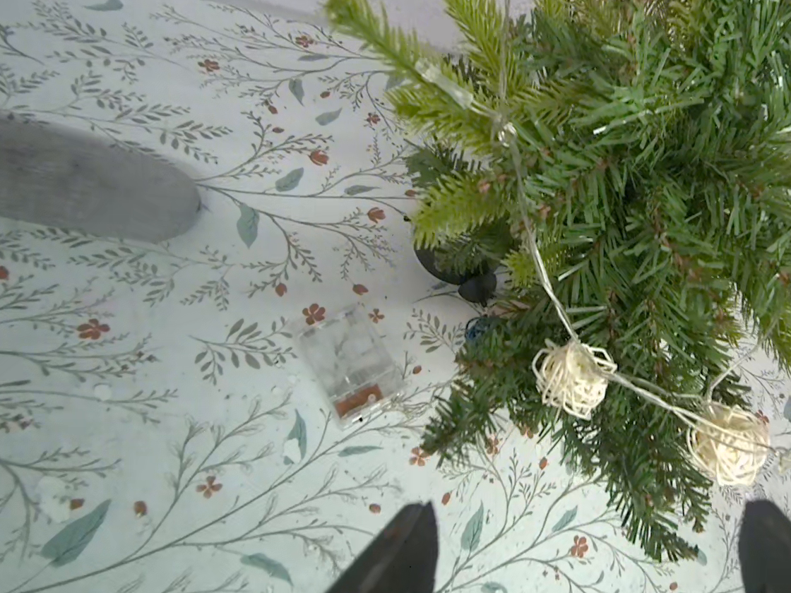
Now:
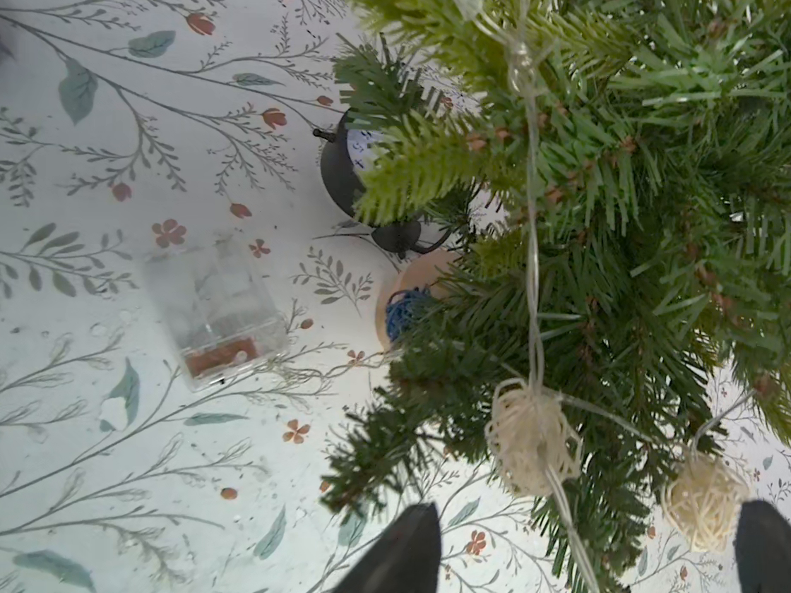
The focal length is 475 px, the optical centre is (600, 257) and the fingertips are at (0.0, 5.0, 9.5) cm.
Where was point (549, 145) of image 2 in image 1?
[534, 176]
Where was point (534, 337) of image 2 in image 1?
[566, 326]
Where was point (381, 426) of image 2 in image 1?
[458, 401]
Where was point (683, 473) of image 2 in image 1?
[702, 418]
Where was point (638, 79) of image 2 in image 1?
[587, 117]
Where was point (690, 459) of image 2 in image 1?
[707, 407]
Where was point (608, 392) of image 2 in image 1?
[629, 361]
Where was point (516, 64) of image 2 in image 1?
[499, 128]
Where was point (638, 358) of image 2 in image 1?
[650, 331]
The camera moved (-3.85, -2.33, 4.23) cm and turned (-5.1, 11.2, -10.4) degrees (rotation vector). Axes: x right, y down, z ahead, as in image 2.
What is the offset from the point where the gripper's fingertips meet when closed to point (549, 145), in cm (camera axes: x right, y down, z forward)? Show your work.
Match in image 1: (534, 176)
Lens distortion: small
With the camera's turn undone = (534, 176) rotated by (5.1, -11.2, 10.4) degrees = (455, 107)
Parallax in x = 455 - 549 = -94 px
Pixels from centre = 455 - 600 = -145 px
Depth = (focal length * move right - pixels from centre * move ahead) / parallax = (475 * (-3.85) - (-145) * 4.23) / (-94) = (-1828.75 - (-613.35)) / (-94) = -1215.4 / (-94) = 12.9 cm
Right of the camera: about -1.4 cm
Down from the camera: about -2.9 cm
Offset = (right, down, depth) - fingertips = (-1.4, -2.9, 12.9) - (0.0, 5.0, 9.5) = (-1.4, -7.9, 3.4) cm
Between the fingers? no
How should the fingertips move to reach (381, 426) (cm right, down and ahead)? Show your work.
Match in image 1: (458, 401)
Lens distortion: small
With the camera's turn undone = (458, 401) rotated by (5.1, -11.2, 10.4) degrees = (332, 328)
Parallax in y = 328 - 426 = -98 px
Pixels from centre = 328 - 257 = 71 px
Depth = (focal length * move down - pixels from centre * move ahead) / parallax = (475 * (-2.33) - 71 * 4.23) / (-98) = (-1106.75 - 300.33) / (-98) = -1407.08 / (-98) = 14.4 cm
Right of the camera: about -6.6 cm
Down from the camera: about 4.8 cm
Offset = (right, down, depth) - fingertips = (-6.6, 4.8, 14.4) - (0.0, 5.0, 9.5) = (-6.6, -0.2, 4.9) cm
Between the fingers? no
